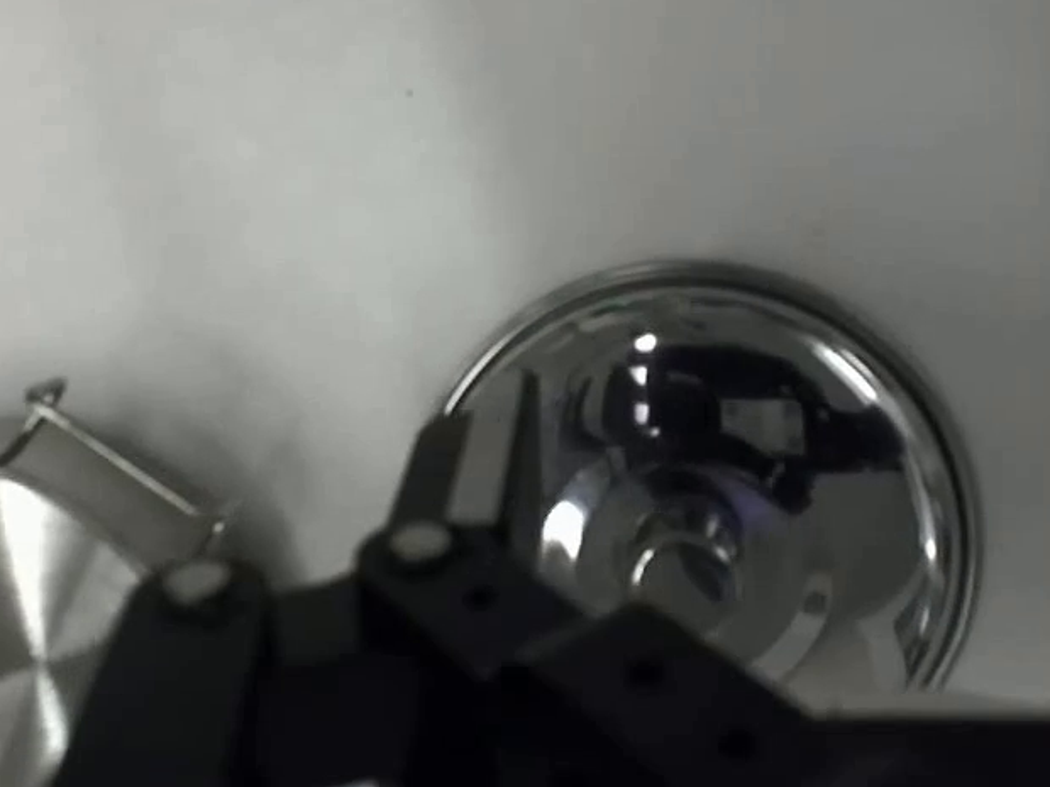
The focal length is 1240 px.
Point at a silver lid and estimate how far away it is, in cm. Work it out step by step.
Location: (761, 491)
Edge pixels: (481, 358), (978, 566)
Span in the image = sqrt((978 - 481)**2 + (566 - 358)**2) = 539 px
Physical span ~ 8.8 cm
Depth = focal length * physical span / span in the image = 1240 * 8.8 / 539 = 20.2 cm
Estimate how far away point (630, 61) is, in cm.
19.6
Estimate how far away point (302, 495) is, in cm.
21.1
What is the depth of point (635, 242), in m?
0.20
